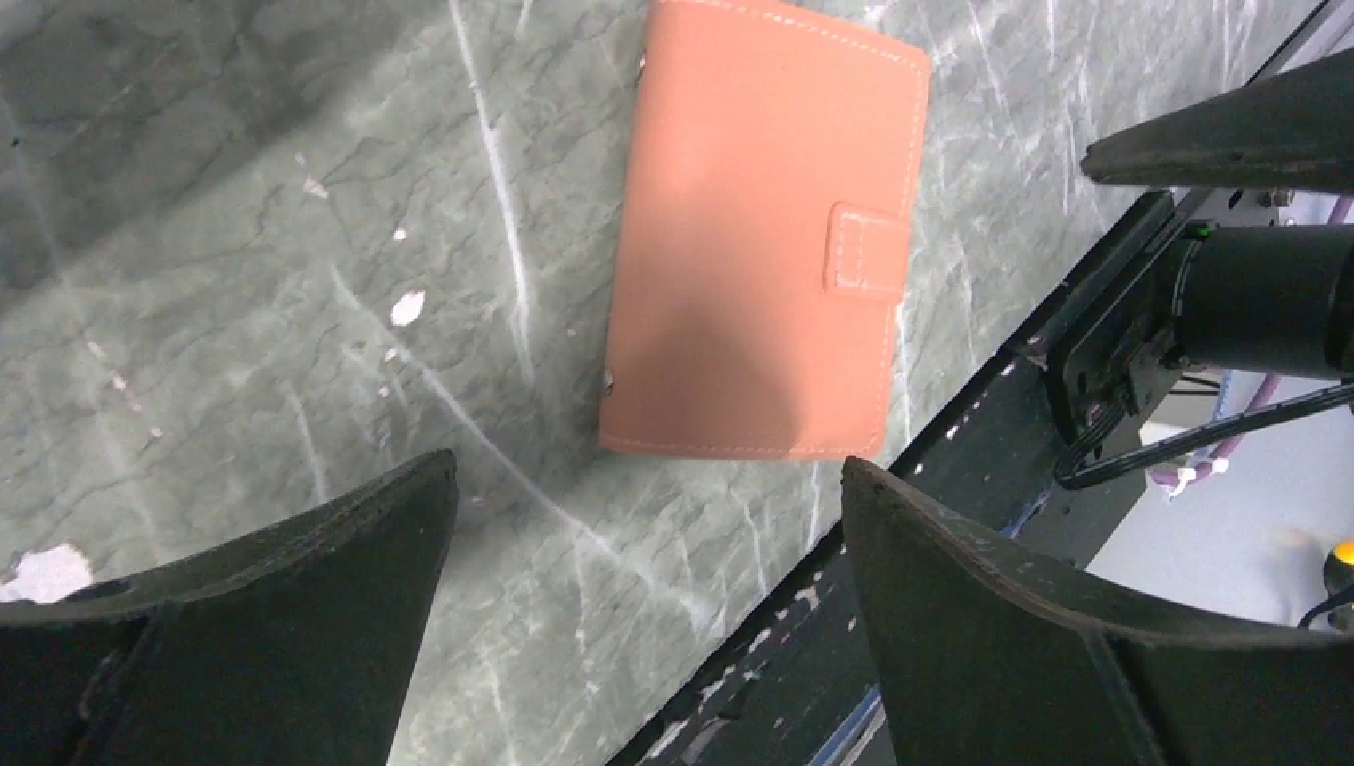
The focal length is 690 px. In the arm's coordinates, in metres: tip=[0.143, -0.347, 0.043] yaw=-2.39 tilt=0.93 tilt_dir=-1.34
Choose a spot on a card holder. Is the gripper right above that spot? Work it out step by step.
Card holder: at (783, 94)
Spot straight below the gripper: (611, 454)
Error right in the image: about 0.034 m
Error up in the image: about 0.083 m
Image right, in the arm's axes = (cos(yaw), sin(yaw)) = (cos(-2.39), sin(-2.39)) = (-0.731, -0.683)
Image up, in the arm's axes = (-sin(yaw), cos(yaw)) = (0.683, -0.731)
Move = error right * image right + error up * image up = 0.034 * (-0.731, -0.683) + 0.083 * (0.683, -0.731) = (0.032, -0.084) m
Goal = tip + move = (0.143, -0.347) + (0.032, -0.084) = (0.175, -0.431) m
Length of the move = sqrt(0.032^2 + (-0.084)^2) = 0.090 m
Lined up (within 0.02 m)? 0.090 >= 0.02, so no
